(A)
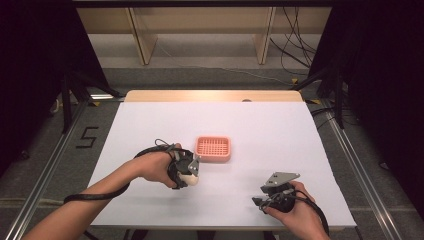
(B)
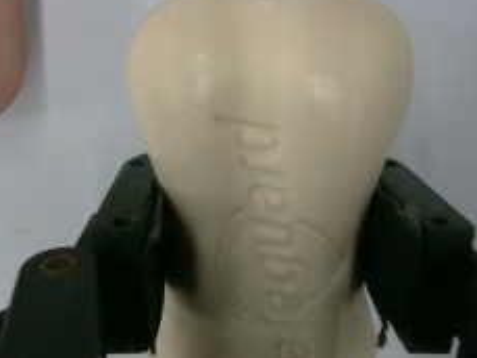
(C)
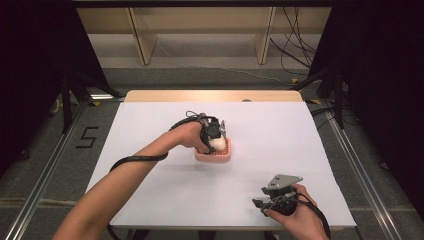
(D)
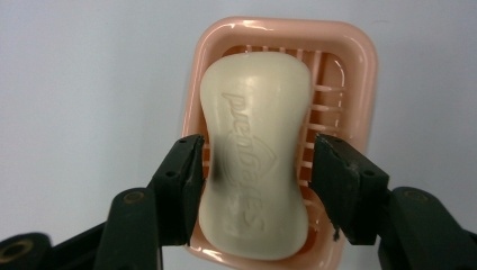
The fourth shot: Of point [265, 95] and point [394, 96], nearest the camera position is point [265, 95].
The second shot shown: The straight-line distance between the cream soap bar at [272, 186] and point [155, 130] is 23 millimetres.
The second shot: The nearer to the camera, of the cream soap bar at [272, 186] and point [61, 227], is the cream soap bar at [272, 186].
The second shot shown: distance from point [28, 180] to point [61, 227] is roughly 21 millimetres
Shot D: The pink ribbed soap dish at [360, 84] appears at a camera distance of 104 millimetres.
